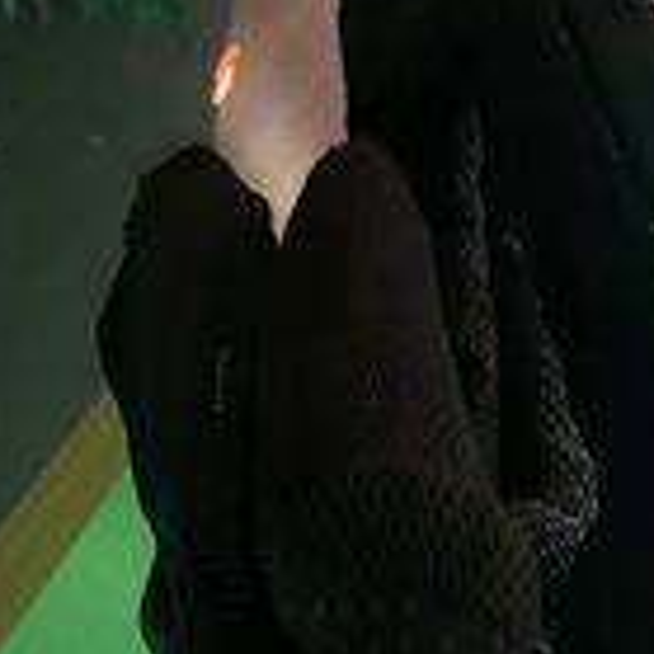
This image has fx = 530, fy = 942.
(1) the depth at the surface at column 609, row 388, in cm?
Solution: around 6.3 cm
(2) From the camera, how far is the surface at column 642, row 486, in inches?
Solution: around 2.4 in
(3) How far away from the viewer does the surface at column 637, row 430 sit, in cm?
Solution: around 6.0 cm
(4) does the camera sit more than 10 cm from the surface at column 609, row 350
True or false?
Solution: false
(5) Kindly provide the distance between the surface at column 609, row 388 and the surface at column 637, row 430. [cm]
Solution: around 0.4 cm
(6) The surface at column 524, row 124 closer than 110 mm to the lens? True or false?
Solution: true
